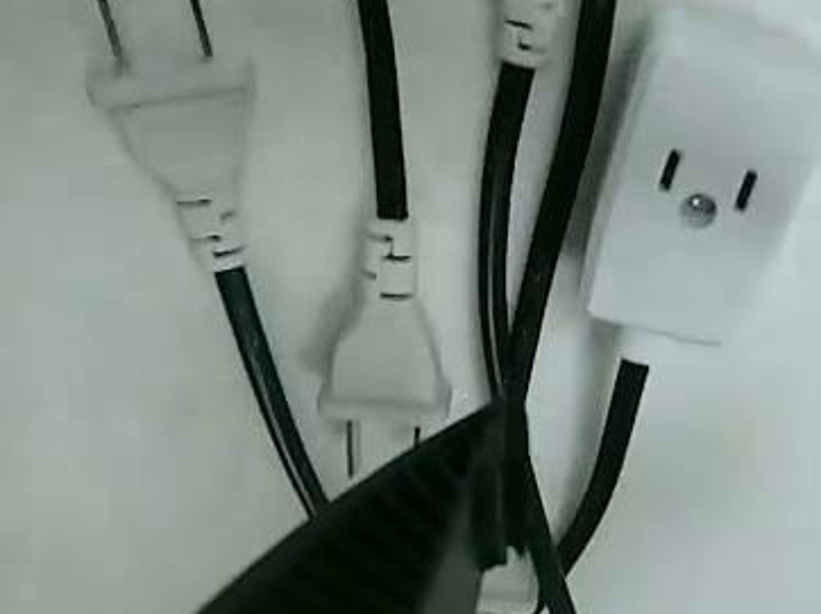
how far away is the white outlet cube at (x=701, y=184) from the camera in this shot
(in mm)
163 millimeters

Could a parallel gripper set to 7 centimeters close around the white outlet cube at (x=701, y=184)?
Yep

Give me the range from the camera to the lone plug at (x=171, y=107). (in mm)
179 millimeters

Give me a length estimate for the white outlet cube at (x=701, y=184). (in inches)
2.1 inches

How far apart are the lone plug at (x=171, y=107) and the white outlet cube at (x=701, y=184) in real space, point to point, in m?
0.093 meters

